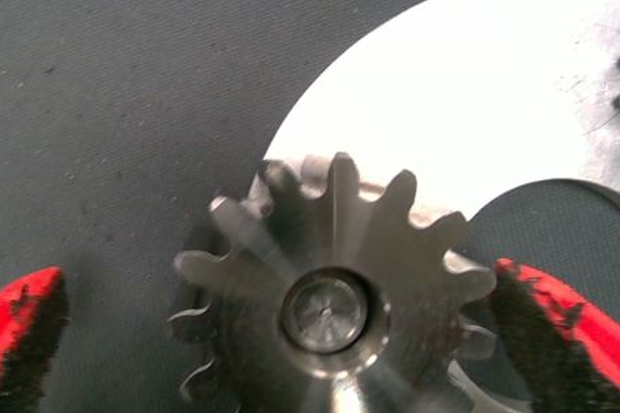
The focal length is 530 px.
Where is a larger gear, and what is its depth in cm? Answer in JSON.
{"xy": [329, 320], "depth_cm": 8.5}
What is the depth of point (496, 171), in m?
0.112
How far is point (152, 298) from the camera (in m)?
0.118
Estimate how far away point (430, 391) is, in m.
0.080
